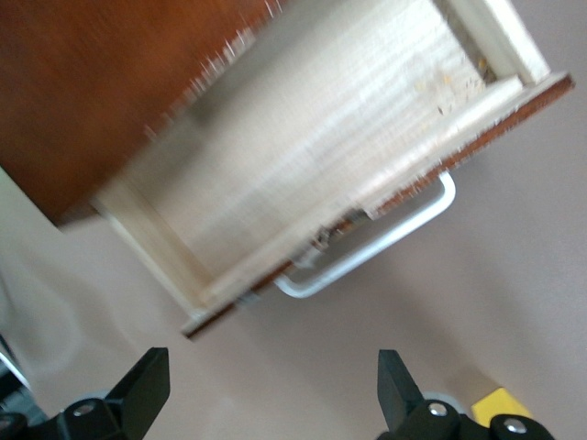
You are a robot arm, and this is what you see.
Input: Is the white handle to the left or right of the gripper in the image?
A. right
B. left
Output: A
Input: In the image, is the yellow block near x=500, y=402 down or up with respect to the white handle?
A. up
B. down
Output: B
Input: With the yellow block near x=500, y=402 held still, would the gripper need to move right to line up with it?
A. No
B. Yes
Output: B
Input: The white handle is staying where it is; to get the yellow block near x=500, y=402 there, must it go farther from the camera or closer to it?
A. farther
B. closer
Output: B
